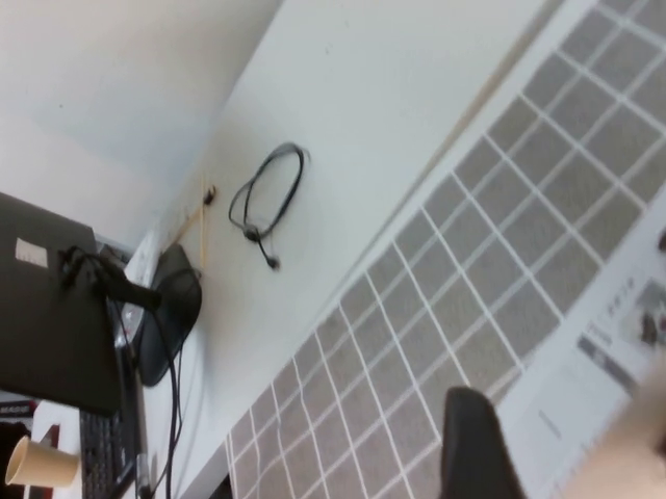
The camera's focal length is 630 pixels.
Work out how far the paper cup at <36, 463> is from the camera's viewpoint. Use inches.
Its depth is about 37.2 inches.
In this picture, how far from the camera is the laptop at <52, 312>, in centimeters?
Estimated at 78.1 centimeters.
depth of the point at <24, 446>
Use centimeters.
That's 95.9 centimeters.
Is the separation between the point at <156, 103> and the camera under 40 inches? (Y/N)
N
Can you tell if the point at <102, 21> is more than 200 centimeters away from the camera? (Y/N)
N
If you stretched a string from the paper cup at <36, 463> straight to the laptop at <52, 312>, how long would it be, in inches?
Somewhere around 11.9 inches.
